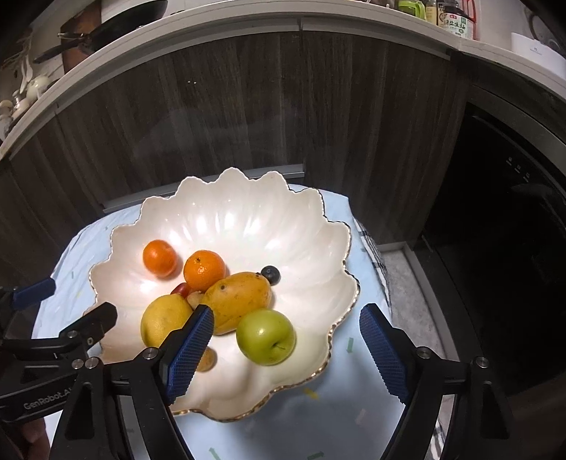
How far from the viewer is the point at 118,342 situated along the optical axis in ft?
0.525

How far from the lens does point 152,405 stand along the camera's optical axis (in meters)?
0.043

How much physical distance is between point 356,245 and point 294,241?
75 millimetres

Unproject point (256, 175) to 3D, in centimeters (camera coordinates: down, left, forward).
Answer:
(-12.4, 6.0, 50.6)

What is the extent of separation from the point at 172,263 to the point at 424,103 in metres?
0.595

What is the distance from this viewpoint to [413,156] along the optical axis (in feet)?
1.663

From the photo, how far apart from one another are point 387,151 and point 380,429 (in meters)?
0.552

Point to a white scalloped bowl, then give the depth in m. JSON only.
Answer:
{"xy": [239, 212], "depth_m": 0.288}

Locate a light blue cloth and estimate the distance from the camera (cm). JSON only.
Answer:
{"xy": [320, 414], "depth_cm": 14.2}

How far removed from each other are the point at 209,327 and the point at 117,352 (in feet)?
0.464

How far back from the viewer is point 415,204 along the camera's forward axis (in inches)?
24.88

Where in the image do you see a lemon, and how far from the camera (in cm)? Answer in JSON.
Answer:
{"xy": [164, 321], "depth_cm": 16.0}

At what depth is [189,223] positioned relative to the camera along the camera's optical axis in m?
0.286

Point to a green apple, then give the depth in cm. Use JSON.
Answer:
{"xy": [265, 335], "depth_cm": 15.6}

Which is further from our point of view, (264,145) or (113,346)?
(264,145)

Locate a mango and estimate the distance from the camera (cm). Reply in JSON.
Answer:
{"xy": [236, 300], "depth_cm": 18.2}

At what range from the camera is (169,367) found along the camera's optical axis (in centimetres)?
6.2

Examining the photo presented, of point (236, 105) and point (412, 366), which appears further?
point (236, 105)

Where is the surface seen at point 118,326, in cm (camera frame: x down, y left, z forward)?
(9.9, 17.6, 17.7)

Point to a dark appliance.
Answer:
(503,231)

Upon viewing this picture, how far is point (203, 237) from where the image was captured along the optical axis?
0.287 metres

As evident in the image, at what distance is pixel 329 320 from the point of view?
0.161m

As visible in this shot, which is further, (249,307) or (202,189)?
(202,189)
